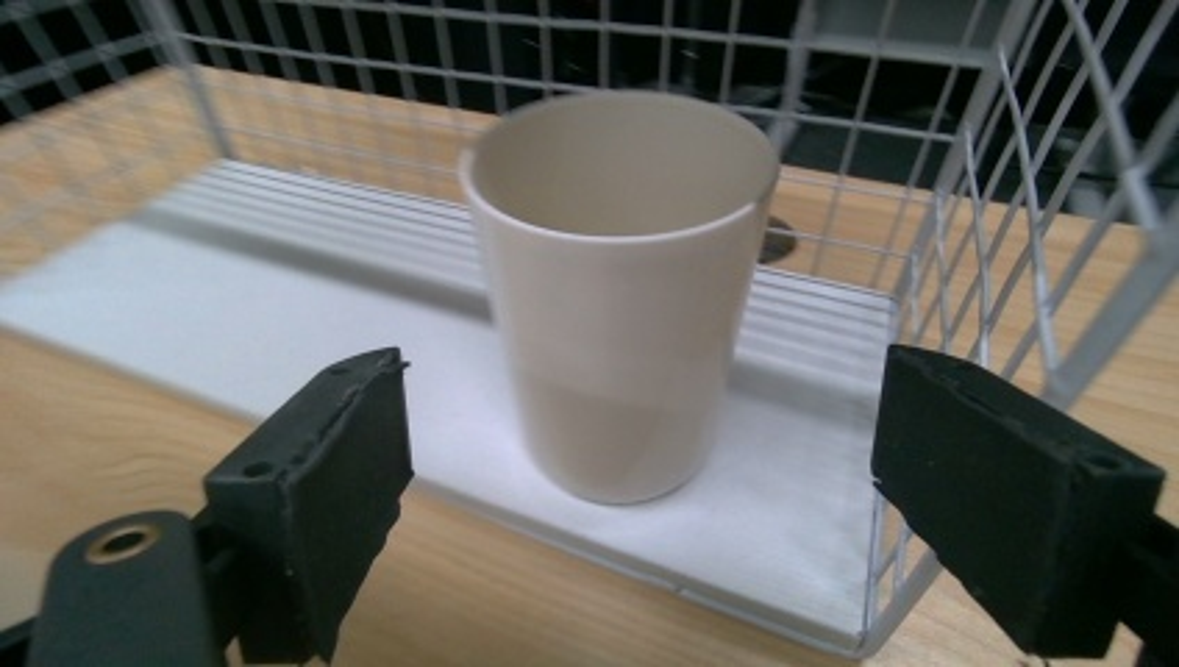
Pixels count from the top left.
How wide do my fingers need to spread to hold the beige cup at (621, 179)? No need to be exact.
6 cm
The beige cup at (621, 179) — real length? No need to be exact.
11 cm
